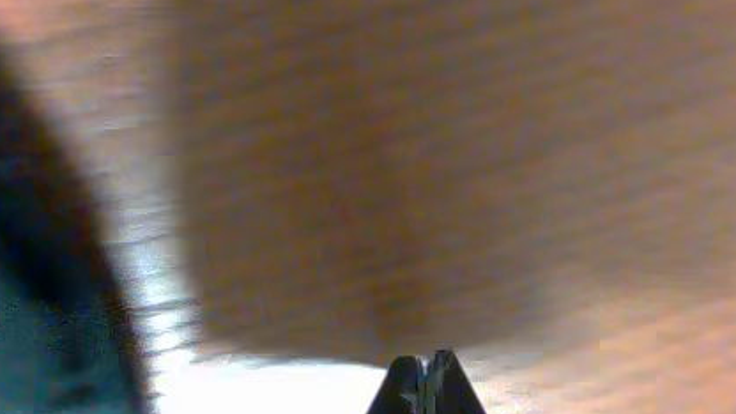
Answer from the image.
Along the camera's viewing axis, the spot at pixel (41, 243) is 9.7 cm out.
In camera coordinates, the spot at pixel (600, 186) has a depth of 9.6 cm.
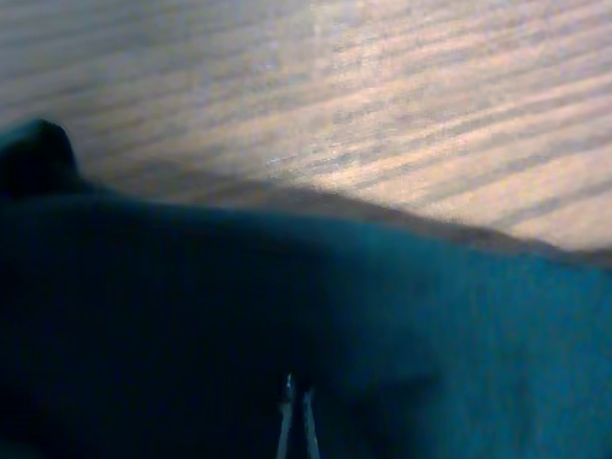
Along the camera's viewing axis, the spot at pixel (204, 115) is 11.0 cm out.
In camera coordinates, the spot at pixel (502, 441) has a depth of 10.8 cm.
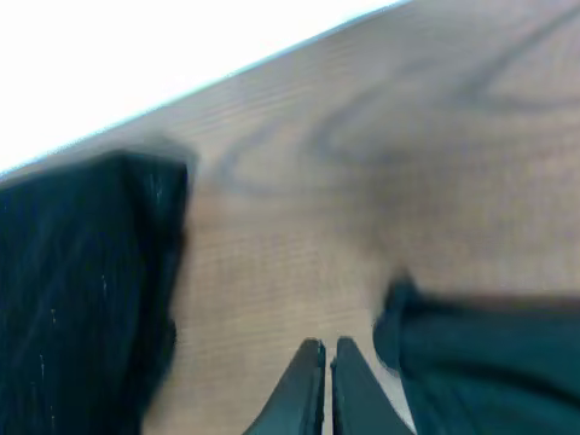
Along the camera's viewing axis, the spot at pixel (550, 238) is 21.4 cm out.
In camera coordinates, the spot at pixel (440, 148) has a depth of 25.3 cm.
